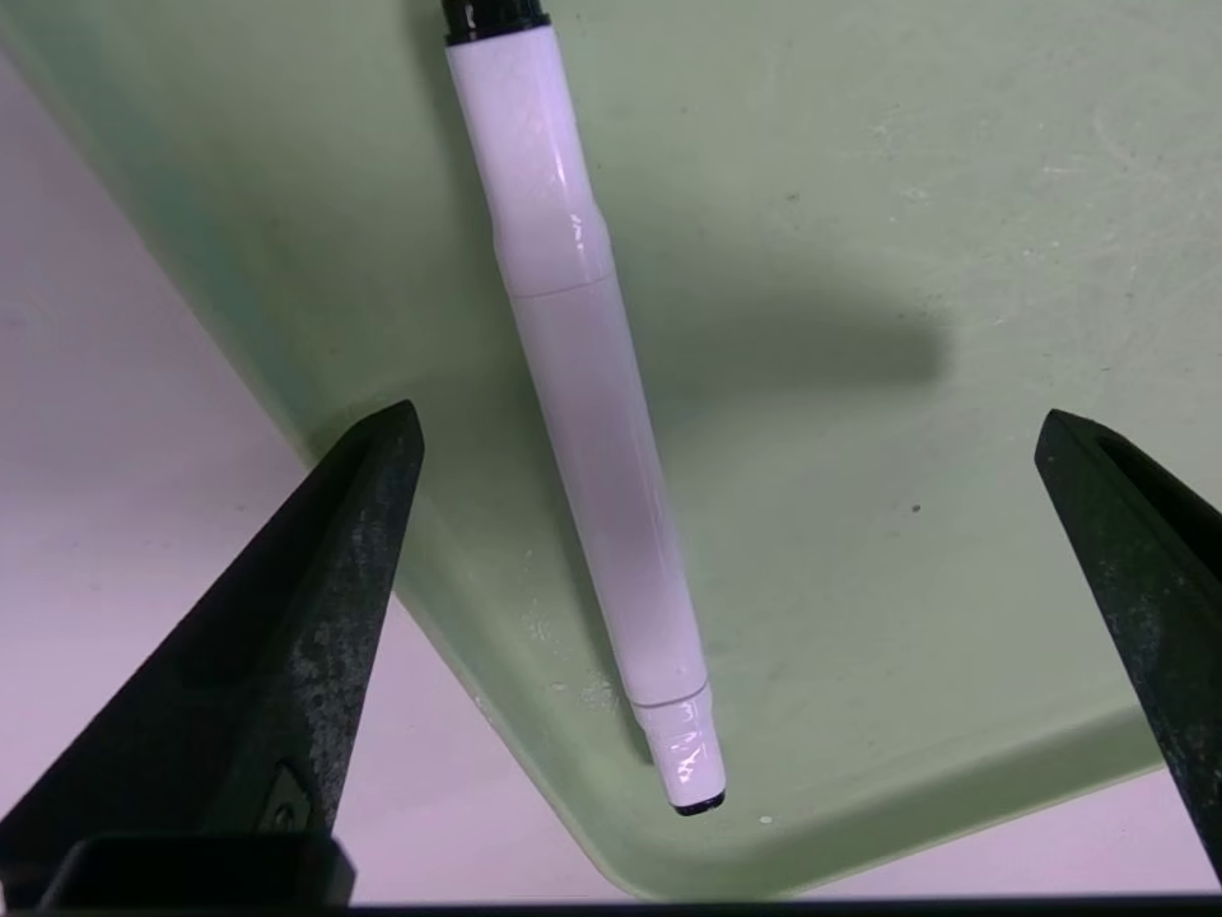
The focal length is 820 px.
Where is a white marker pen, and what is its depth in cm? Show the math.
Position in the image: (587, 422)
Opposite edges: (543, 413), (642, 389)
Size in pixels = √((642 - 543)² + (413 - 389)²) = 102 px
Real size ≈ 1.5 cm
Distance from the camera = focal length × real size / size in pixels = 820 × 1.5 / 102 = 12.1 cm
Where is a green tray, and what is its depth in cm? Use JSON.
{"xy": [1002, 255], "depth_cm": 13.3}
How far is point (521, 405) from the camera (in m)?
0.136
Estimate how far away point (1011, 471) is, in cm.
15.5
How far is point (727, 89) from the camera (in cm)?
11.6
